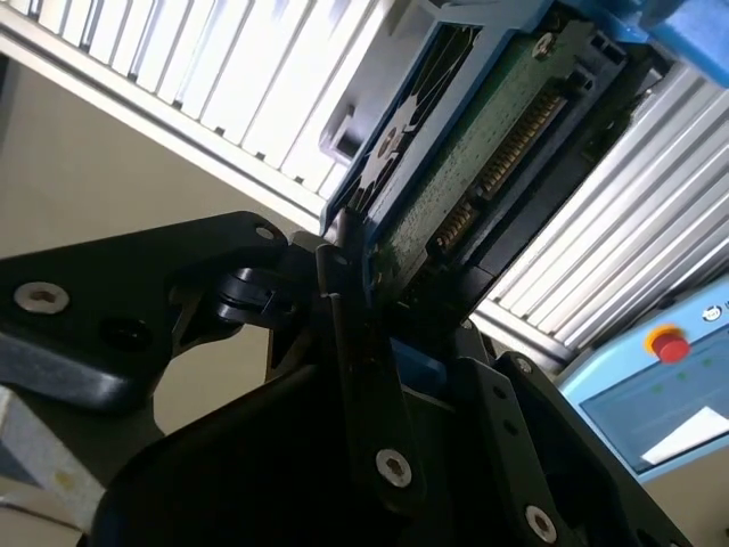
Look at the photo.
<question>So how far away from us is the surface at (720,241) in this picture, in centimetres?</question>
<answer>The depth is 42.7 centimetres.</answer>
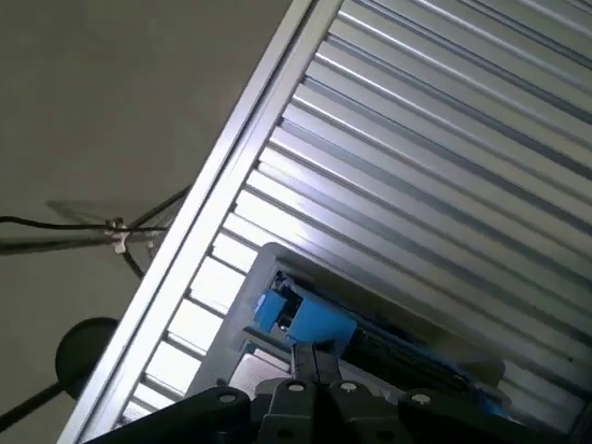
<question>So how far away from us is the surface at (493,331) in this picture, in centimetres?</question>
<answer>The depth is 34.9 centimetres.</answer>
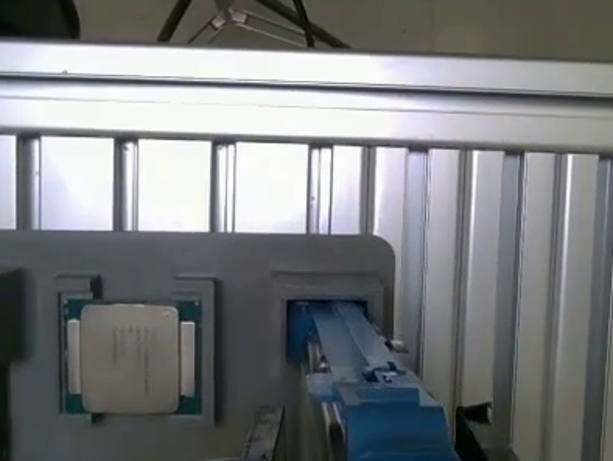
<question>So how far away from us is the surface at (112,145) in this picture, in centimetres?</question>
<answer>The depth is 25.3 centimetres.</answer>
